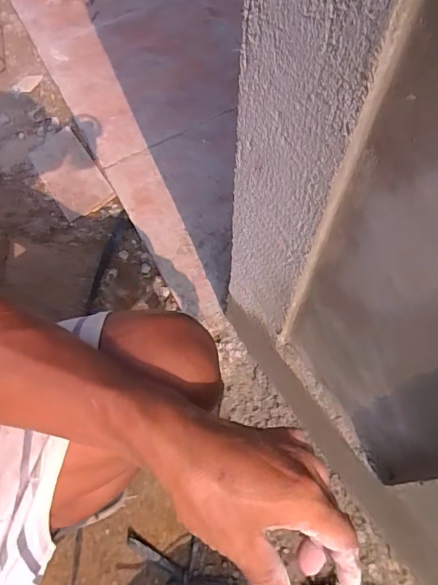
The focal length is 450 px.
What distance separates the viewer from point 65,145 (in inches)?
32.70

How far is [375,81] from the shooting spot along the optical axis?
196 millimetres

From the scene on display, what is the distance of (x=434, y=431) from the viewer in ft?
1.23

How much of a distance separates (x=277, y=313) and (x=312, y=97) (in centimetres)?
27.9

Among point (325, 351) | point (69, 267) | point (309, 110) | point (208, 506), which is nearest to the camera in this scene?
point (309, 110)

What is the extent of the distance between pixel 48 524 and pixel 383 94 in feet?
1.36

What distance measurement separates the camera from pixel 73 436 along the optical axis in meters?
0.30

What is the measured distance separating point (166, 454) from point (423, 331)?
0.18 metres

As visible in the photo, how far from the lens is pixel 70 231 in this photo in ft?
2.55

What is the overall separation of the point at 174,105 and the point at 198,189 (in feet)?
0.66

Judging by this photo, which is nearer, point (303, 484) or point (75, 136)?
point (303, 484)

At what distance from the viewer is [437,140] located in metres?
0.21

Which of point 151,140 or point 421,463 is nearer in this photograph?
point 421,463

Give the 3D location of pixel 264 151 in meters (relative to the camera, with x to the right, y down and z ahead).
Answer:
(0.032, -0.099, 0.306)

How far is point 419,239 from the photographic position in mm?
256

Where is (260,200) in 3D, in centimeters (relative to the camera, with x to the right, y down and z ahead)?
(3.3, -7.5, 35.8)

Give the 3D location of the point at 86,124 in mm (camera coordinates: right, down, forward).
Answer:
(-254, -322, 826)

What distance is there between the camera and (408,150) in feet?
0.73

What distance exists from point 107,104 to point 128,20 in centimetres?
23.6

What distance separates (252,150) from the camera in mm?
320

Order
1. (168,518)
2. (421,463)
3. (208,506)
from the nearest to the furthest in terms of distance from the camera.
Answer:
(208,506) → (421,463) → (168,518)

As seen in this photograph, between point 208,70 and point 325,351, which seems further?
point 208,70

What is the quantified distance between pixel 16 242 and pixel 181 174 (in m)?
0.31
